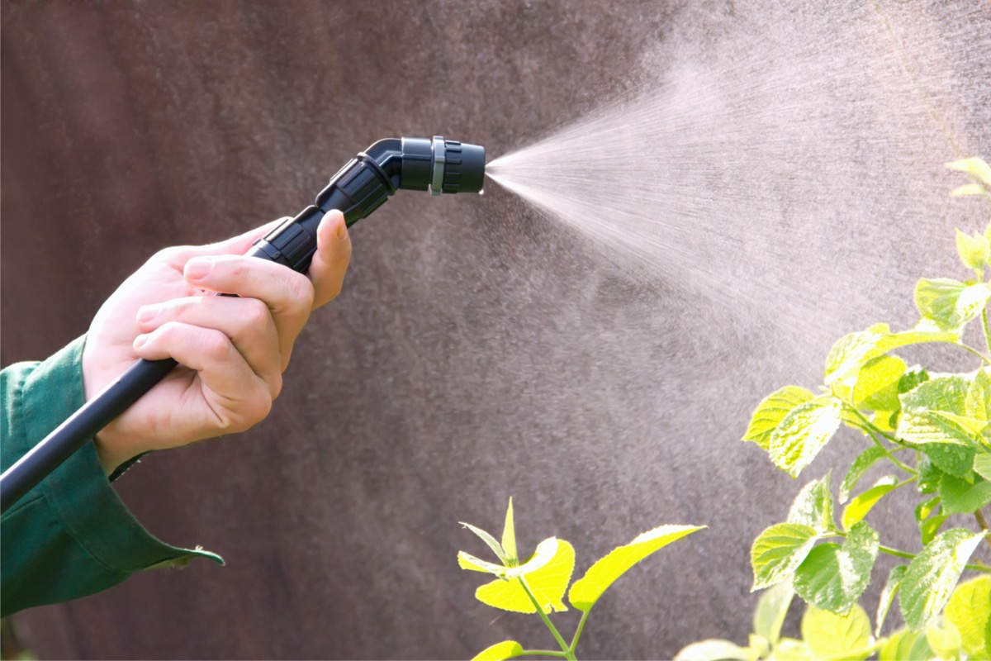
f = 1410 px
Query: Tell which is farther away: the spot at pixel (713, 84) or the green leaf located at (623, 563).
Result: the spot at pixel (713, 84)
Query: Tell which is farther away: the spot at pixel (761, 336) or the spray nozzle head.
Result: the spot at pixel (761, 336)
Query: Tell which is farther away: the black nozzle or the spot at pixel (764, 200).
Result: the spot at pixel (764, 200)
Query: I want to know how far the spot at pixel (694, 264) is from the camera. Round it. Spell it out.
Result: seventy-five centimetres
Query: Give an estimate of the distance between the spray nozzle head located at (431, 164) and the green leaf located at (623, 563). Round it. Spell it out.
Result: eighteen centimetres
